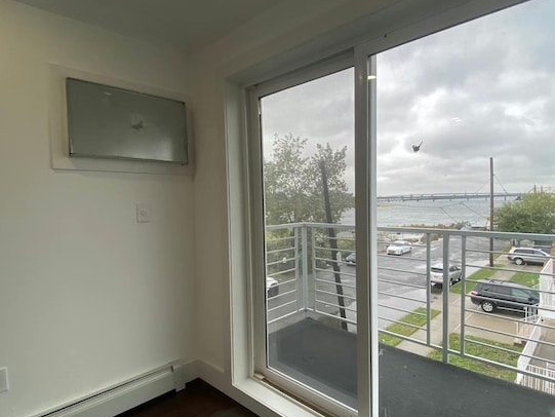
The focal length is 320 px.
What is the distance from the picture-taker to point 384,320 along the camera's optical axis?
1524 mm

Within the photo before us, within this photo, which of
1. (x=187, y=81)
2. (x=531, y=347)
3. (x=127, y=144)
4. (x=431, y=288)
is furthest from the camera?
(x=187, y=81)

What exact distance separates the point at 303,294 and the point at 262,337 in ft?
1.39

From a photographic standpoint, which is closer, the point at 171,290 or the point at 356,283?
the point at 356,283

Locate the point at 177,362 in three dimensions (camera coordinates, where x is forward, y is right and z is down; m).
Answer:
(2.18, -0.67, 1.05)

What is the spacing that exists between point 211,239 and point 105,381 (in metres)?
1.01

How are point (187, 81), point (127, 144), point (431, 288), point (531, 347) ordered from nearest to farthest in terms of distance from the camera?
point (531, 347), point (431, 288), point (127, 144), point (187, 81)

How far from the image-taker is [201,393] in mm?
2090

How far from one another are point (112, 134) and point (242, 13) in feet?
3.20

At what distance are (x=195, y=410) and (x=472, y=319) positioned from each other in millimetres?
1640

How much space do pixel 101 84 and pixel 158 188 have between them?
25.7 inches

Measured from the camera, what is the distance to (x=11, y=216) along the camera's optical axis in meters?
1.62

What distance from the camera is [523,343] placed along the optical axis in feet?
3.85

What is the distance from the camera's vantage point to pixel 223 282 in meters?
2.08

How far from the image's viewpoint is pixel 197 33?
6.42 feet

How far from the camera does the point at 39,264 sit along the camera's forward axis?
1692 mm

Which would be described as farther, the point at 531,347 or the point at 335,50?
the point at 335,50

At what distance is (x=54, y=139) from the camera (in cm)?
174

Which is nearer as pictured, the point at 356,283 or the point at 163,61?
the point at 356,283

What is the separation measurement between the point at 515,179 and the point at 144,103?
76.9 inches

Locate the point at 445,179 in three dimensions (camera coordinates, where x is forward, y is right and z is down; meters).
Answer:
(1.28, 0.70, -0.12)

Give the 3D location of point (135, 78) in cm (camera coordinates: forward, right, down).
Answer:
(202, -86, -79)

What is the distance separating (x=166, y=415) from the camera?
1.88 meters
